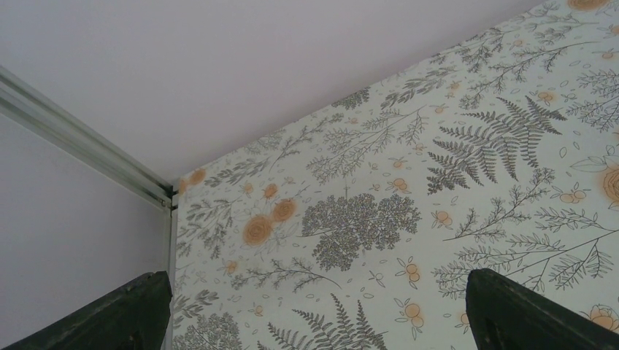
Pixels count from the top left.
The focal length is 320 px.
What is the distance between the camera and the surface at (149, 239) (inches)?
approximately 18.1in

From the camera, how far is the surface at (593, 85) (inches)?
approximately 12.7in

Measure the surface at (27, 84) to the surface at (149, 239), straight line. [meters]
approximately 0.239m

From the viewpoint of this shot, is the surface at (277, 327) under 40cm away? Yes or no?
yes

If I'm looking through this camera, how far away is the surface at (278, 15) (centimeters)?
approximately 37.1cm

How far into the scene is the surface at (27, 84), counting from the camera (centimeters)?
approximately 35.9cm

